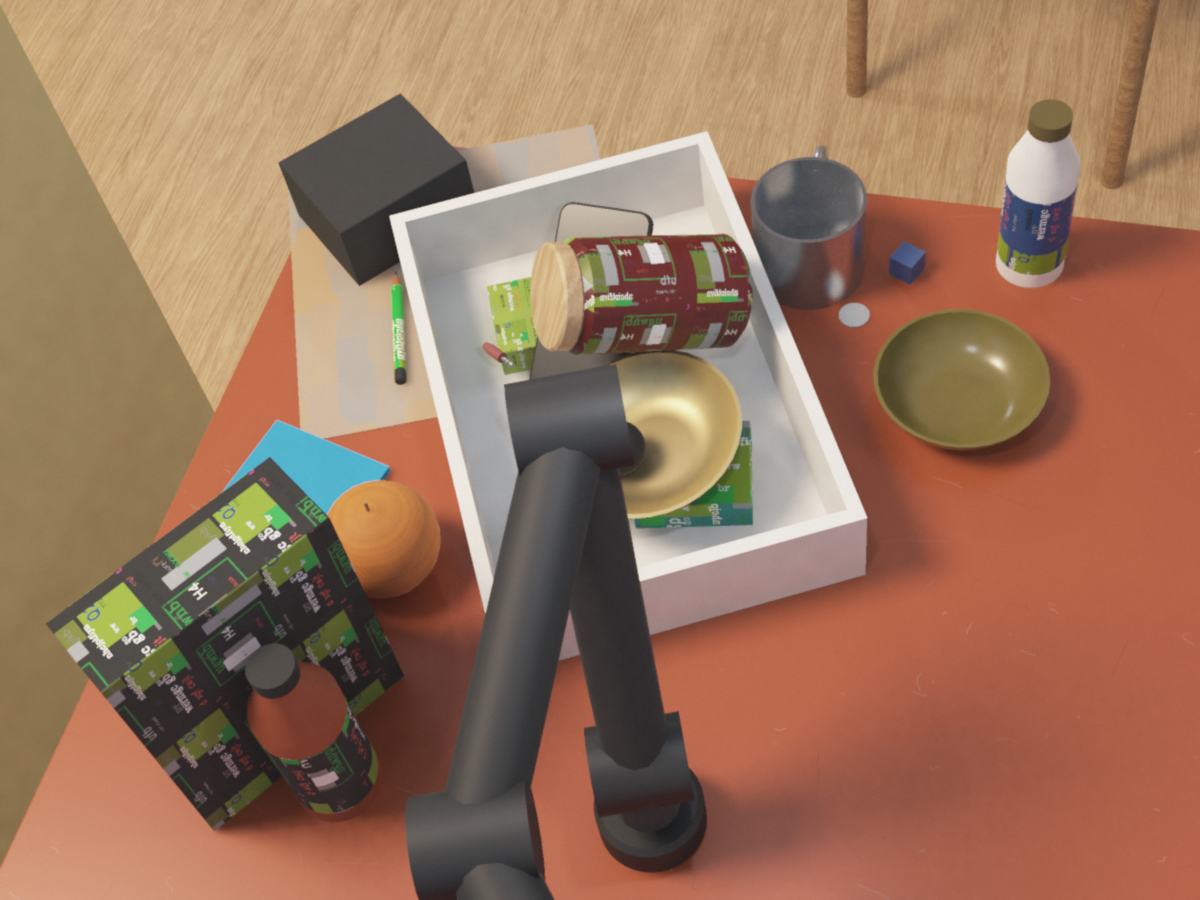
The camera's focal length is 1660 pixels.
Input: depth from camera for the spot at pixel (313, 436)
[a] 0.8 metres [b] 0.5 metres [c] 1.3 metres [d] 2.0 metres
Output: c
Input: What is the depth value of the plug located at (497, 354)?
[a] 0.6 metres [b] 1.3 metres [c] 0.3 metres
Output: b
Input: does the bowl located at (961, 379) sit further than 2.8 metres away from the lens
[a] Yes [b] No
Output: b
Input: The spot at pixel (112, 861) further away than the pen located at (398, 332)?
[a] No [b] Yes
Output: a
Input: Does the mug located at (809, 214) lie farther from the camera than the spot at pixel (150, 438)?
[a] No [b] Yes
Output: a
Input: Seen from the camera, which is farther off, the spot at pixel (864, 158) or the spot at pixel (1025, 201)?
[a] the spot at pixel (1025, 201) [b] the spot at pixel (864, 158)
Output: b
